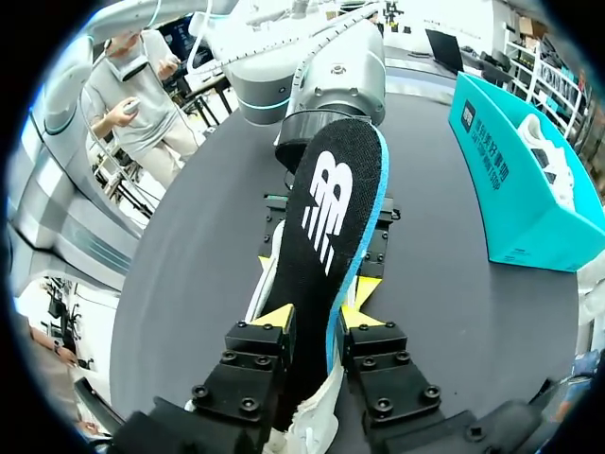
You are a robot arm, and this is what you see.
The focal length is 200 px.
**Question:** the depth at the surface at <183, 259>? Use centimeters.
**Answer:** It's roughly 27.4 cm from the lens.

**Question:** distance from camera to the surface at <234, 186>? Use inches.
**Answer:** That's 13.1 in.

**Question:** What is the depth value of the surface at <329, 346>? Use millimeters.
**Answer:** Estimated at 95 mm.

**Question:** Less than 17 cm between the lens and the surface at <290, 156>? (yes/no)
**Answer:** Yes

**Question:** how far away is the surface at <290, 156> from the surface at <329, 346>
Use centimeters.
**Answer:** About 12.4 cm, straight-line.

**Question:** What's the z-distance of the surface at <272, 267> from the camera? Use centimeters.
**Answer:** Its depth is about 15.2 cm.

